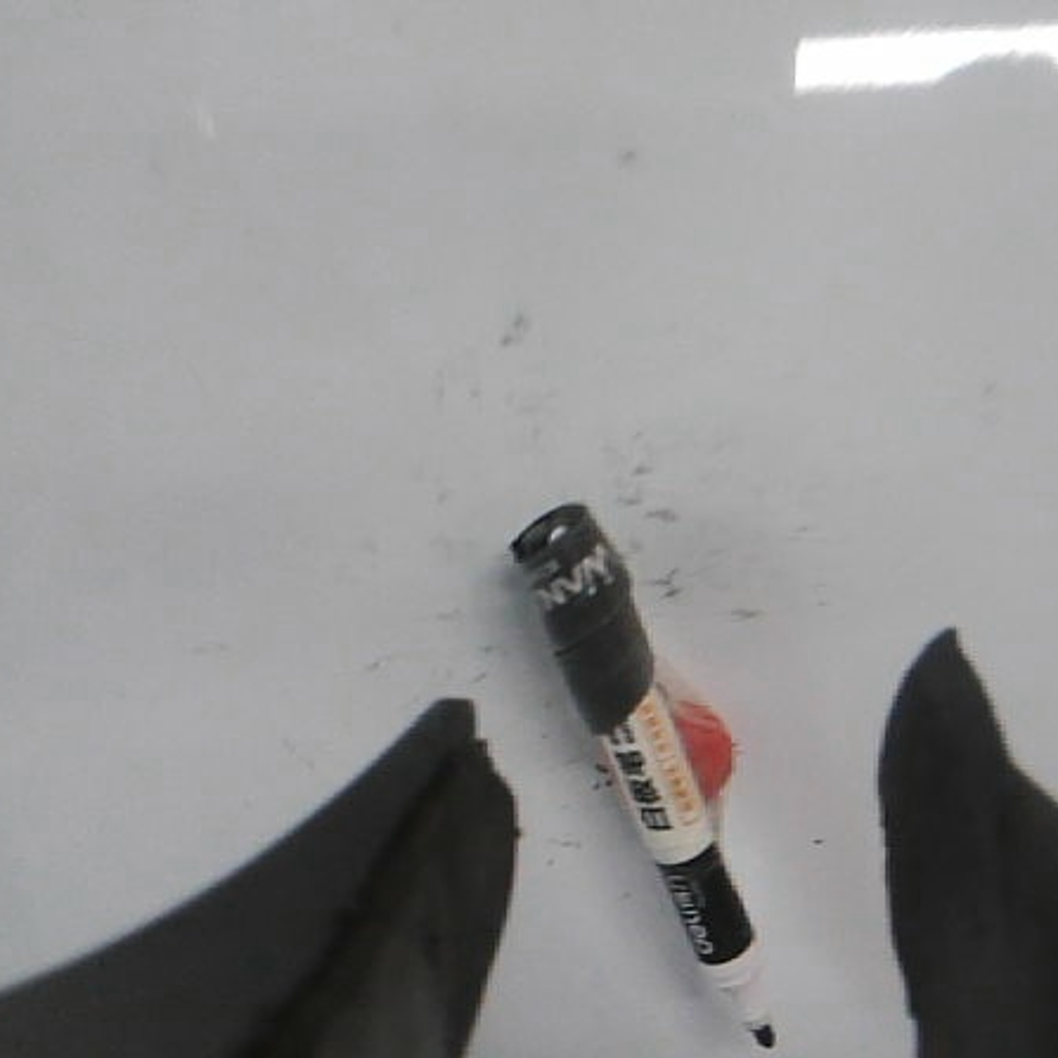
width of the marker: 0.017 m
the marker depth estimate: 0.227 m
